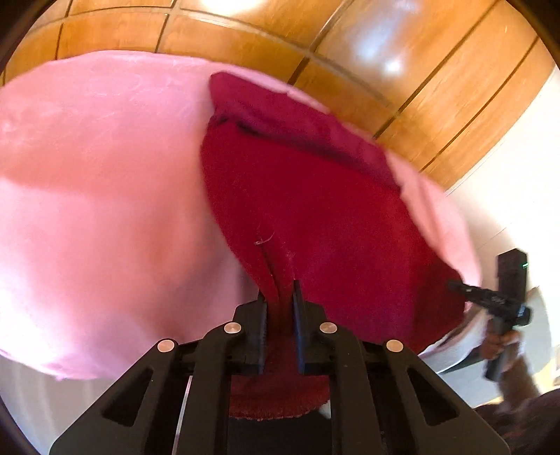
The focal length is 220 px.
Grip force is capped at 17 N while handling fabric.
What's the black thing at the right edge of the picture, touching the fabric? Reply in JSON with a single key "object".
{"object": "robot gripper"}
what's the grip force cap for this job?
17 N
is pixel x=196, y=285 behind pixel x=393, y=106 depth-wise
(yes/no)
No.
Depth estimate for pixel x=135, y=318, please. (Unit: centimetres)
11.6
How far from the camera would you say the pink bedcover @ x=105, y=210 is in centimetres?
13.8
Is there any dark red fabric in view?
Yes, there is.
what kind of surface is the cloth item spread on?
It's spread over a surface covered in pink fabric.
